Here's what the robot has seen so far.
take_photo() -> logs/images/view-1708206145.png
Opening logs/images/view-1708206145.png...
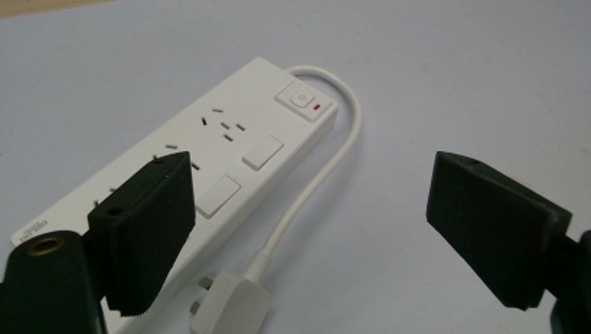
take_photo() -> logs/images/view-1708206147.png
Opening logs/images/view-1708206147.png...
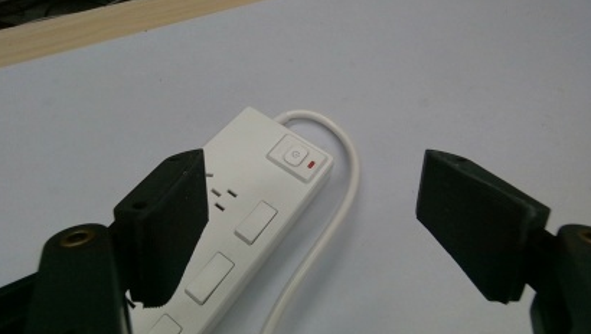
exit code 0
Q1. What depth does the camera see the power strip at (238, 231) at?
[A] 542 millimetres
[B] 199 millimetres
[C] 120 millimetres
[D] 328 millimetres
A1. [B]

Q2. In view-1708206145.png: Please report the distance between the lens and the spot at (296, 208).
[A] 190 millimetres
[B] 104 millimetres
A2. [A]

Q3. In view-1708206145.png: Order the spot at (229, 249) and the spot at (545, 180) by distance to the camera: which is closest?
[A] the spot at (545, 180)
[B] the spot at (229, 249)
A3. [B]

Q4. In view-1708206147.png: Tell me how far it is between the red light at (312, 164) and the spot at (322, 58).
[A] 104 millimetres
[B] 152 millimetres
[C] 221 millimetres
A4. [B]

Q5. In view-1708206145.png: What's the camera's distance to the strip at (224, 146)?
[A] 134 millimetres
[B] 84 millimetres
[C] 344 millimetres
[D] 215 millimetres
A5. [D]

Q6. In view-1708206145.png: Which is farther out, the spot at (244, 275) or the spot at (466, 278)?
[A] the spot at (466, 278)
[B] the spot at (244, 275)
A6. [A]

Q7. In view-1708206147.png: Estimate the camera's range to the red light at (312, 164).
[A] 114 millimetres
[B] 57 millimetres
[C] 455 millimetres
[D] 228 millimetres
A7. [D]

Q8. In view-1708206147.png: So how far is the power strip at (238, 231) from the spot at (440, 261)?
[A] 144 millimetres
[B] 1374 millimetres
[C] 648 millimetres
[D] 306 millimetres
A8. [A]

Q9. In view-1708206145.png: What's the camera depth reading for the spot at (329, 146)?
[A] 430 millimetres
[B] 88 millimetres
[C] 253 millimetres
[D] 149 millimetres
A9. [C]

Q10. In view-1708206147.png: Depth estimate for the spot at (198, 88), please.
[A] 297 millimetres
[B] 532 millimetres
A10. [A]

